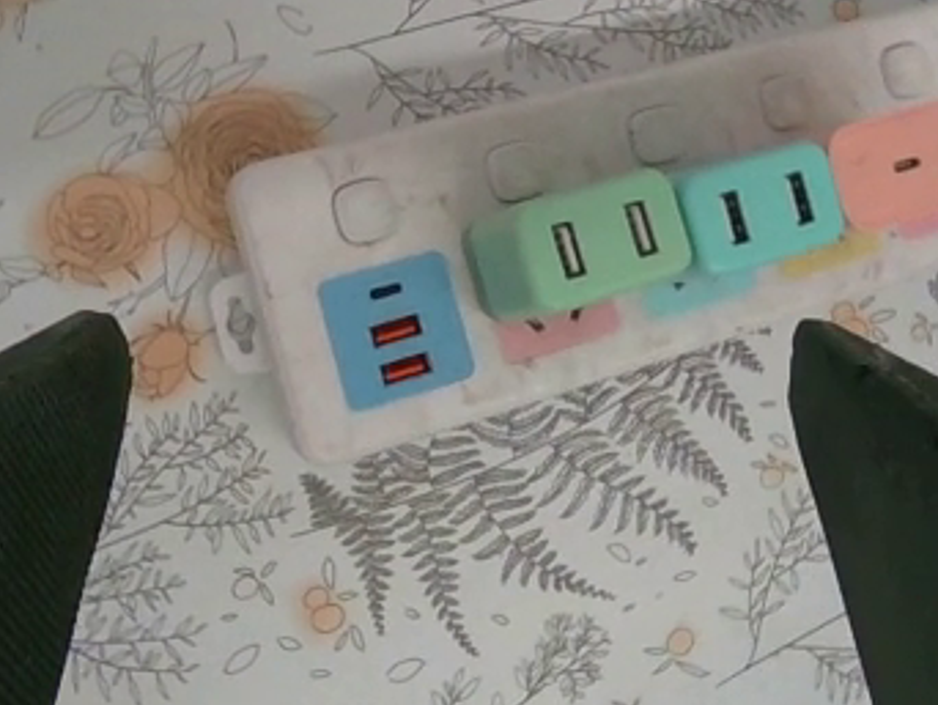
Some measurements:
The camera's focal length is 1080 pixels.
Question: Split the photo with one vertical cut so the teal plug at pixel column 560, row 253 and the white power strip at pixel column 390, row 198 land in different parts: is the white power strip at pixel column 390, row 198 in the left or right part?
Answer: left

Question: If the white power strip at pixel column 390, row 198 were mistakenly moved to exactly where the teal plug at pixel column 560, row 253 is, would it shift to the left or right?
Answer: right

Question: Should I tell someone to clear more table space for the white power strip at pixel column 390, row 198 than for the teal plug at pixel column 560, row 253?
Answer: yes

